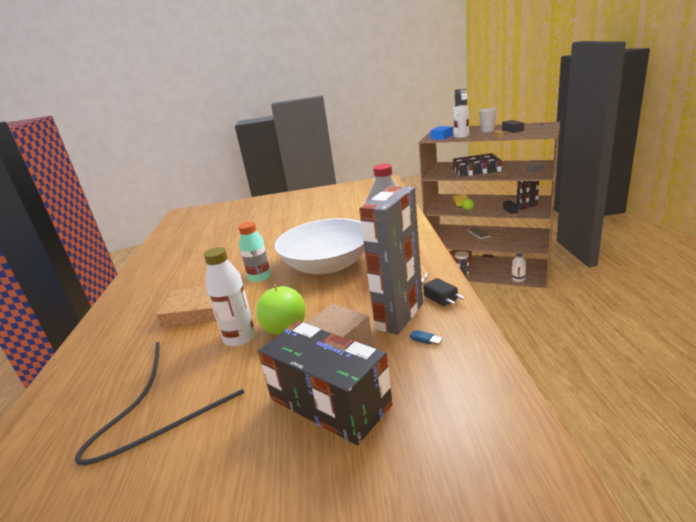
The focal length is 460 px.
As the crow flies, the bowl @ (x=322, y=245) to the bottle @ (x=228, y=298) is 31.3 centimetres.
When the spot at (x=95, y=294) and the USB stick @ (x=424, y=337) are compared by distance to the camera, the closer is the USB stick @ (x=424, y=337).
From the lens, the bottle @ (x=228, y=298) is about 63.1 centimetres away.
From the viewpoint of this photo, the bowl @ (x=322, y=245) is 91.1 centimetres away.
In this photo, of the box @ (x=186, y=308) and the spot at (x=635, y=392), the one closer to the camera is the box @ (x=186, y=308).
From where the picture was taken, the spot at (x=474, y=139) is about 216.2 centimetres away.
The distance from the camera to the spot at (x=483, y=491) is 41.3 centimetres.
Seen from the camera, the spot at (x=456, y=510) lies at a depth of 40.1 centimetres.
